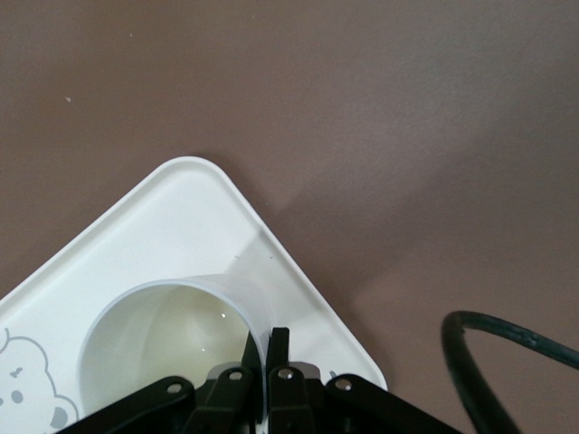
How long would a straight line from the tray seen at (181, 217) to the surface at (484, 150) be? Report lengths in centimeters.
20.9
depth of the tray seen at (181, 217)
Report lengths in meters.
0.242
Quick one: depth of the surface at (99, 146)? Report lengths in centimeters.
25.1
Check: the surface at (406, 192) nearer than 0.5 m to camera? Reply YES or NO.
YES.
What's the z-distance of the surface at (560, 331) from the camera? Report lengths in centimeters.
22.5
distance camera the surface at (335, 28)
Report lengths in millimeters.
238
